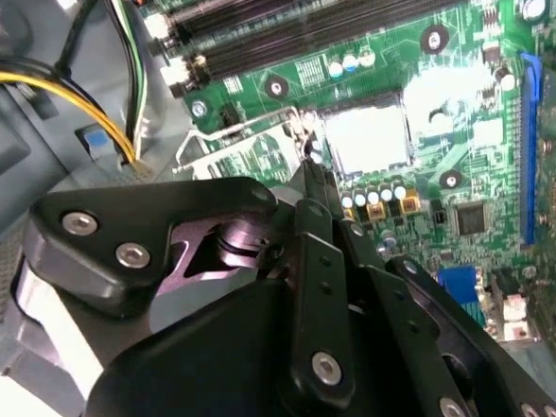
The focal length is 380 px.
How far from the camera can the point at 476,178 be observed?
0.653 feet

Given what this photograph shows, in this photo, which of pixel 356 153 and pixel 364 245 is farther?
pixel 356 153

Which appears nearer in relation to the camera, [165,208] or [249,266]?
[165,208]

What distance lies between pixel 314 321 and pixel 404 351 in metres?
0.020

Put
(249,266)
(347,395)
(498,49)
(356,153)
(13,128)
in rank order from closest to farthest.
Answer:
(347,395)
(249,266)
(498,49)
(356,153)
(13,128)

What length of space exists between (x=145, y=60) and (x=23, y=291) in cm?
15.3

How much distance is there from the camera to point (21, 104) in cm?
22.7

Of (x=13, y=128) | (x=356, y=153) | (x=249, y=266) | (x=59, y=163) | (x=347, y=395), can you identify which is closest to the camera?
(x=347, y=395)

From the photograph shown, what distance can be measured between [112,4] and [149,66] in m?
0.034

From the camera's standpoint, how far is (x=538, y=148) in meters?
0.168

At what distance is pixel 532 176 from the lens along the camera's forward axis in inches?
7.15

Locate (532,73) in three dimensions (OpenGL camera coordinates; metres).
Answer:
(0.105, 0.056, -0.150)

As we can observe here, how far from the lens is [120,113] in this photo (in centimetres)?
22.0

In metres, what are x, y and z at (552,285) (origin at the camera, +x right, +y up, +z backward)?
(0.140, -0.039, -0.186)

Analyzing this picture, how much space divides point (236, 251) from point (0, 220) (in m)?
0.174

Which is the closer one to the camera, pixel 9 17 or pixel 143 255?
pixel 143 255

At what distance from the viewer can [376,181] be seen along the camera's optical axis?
209 mm

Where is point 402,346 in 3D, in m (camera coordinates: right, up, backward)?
(0.026, -0.029, -0.076)

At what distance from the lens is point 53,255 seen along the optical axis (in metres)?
0.068

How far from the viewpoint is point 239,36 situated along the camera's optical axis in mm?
172

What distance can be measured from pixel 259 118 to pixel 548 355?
0.668 ft

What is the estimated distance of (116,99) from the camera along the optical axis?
21.5 centimetres
